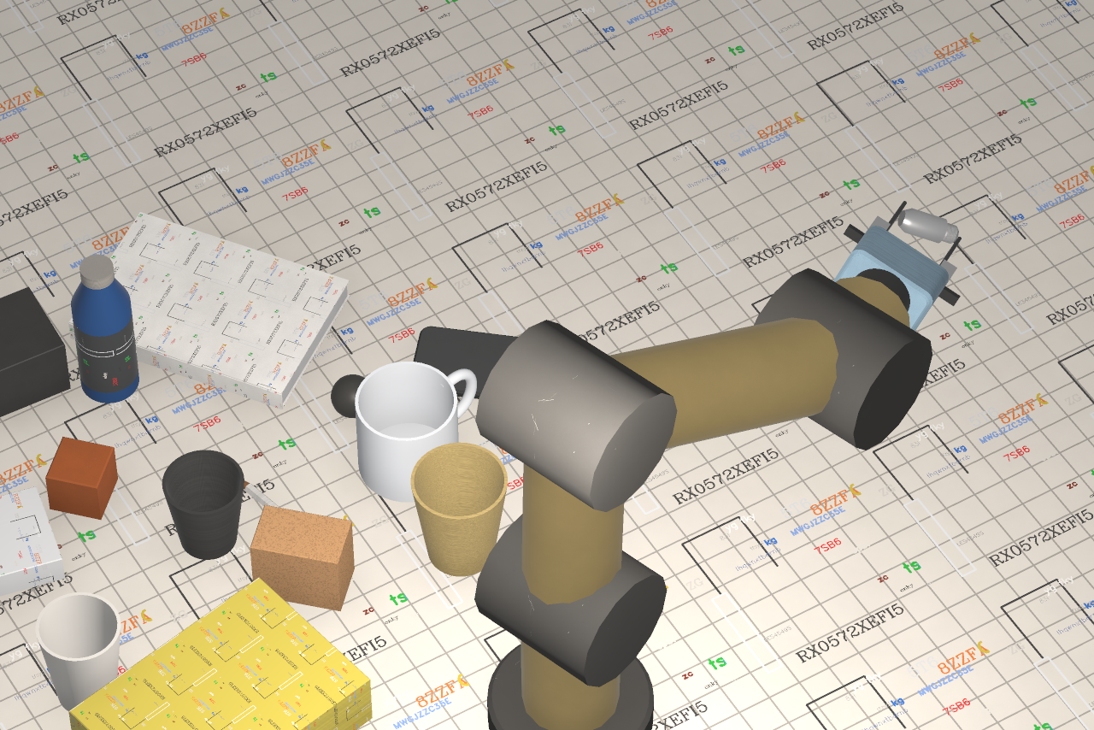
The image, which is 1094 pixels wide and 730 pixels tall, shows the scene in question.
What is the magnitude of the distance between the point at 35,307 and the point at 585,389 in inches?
30.08

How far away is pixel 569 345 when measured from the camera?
3632mm

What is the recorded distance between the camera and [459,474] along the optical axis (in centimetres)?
405.1

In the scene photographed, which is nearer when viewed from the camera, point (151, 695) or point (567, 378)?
point (567, 378)

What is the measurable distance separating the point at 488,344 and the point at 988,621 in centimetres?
53.8

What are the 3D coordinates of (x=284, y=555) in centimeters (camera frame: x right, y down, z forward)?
(-22.8, 16.5, 398.9)

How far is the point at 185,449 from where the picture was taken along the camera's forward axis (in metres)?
4.152

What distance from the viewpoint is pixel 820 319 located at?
3.801m

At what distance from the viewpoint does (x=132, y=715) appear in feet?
12.776

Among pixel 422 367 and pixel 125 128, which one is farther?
pixel 125 128

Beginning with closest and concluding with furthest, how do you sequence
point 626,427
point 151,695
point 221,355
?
point 626,427 < point 151,695 < point 221,355

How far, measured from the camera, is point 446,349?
421.5 centimetres

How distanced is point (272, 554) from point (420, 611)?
0.472 feet

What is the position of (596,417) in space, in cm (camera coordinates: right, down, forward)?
(3.9, 4.1, 358.6)

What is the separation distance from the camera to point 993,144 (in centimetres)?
438.5

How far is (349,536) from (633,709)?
0.299 m

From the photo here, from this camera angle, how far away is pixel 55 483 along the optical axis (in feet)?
13.367
